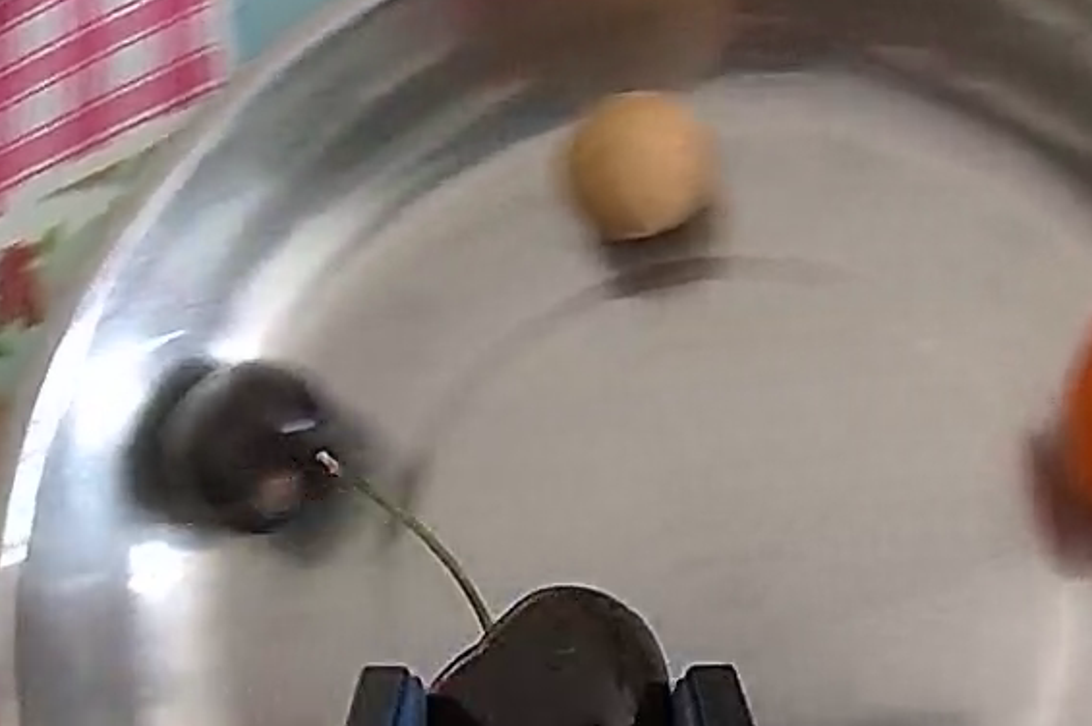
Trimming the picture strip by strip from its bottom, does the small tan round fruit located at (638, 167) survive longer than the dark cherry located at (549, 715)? yes
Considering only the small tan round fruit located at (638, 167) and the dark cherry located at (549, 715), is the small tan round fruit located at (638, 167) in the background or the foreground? the background
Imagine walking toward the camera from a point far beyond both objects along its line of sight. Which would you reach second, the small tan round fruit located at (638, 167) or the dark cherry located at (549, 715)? the dark cherry
